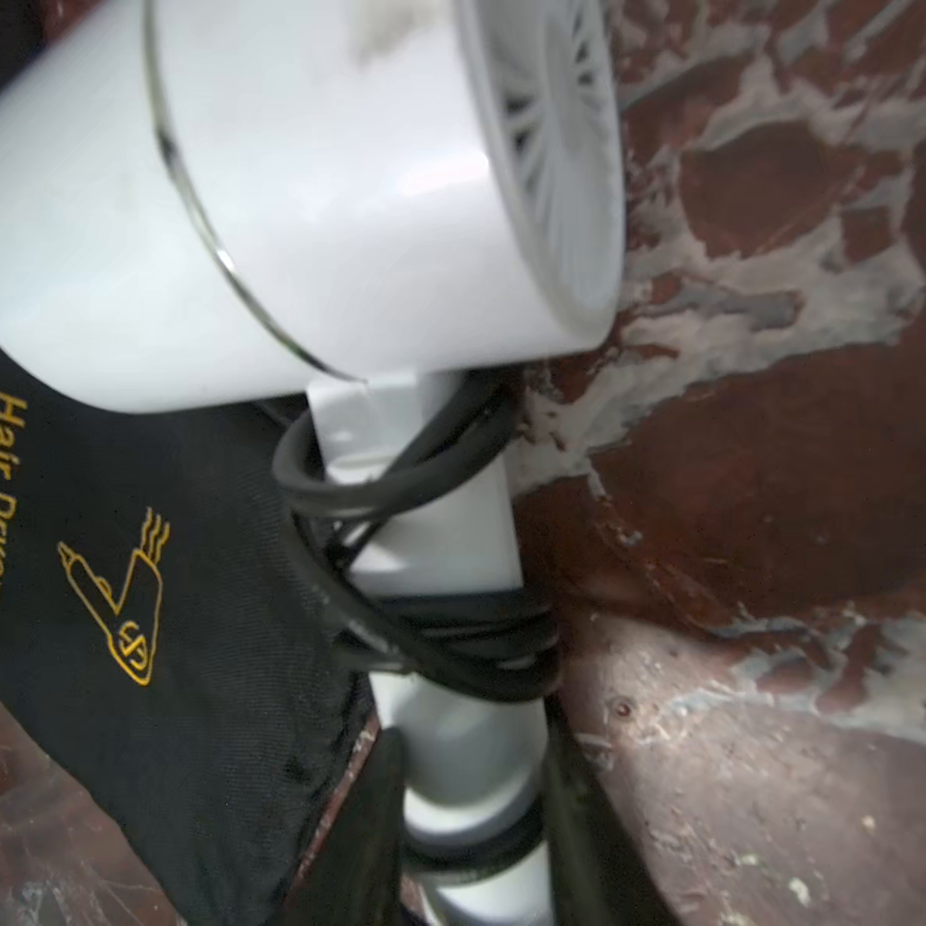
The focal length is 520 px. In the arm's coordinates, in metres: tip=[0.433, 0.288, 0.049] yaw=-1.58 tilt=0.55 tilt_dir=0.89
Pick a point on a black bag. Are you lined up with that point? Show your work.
Black bag: pixel (111, 589)
Spot straight below the gripper: (474, 752)
Error right in the image ≈ -0.173 m
Error up in the image ≈ -0.014 m (measured in the arm's xy plane; from this camera angle, the point appears above the landing spot)
Image right, in the arm's axes = (cos(yaw), sin(yaw)) = (cos(-1.58), sin(-1.58)) = (-0.009, -1.000)
Image up, in the arm's axes = (-sin(yaw), cos(yaw)) = (1.000, -0.009)
Move = error right · image right + error up · image up = -0.173 · (-0.009, -1.000) + (-0.014) · (1.000, -0.009) = (-0.012, 0.173) m
Target = tip + move = (0.433, 0.288) + (-0.012, 0.173) = (0.421, 0.461) m
Distance to move = √((-0.012)² + 0.173²) = 0.173 m
Lined up (within 0.02 m)? 0.173 ≥ 0.02, so no
